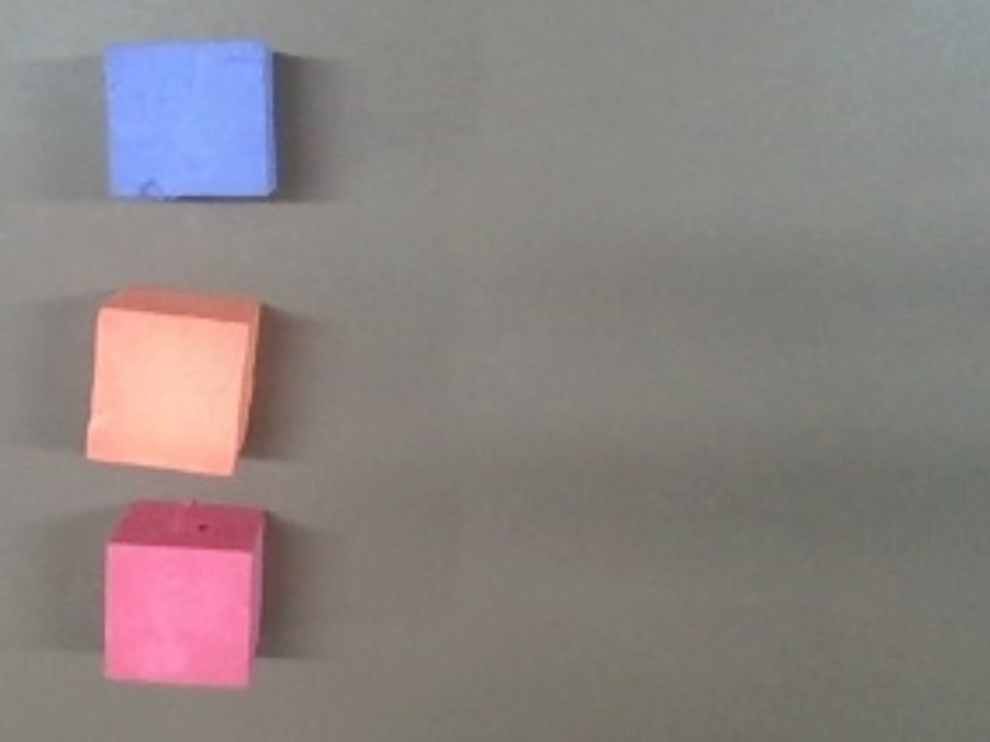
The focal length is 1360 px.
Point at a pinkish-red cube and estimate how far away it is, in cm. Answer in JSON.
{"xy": [183, 600], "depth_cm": 55.6}
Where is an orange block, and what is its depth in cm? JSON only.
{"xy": [176, 355], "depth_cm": 54.2}
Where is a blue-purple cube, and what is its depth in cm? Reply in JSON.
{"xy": [190, 103], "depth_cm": 52.4}
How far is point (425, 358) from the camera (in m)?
0.60
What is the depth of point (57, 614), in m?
0.62
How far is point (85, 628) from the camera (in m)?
0.62
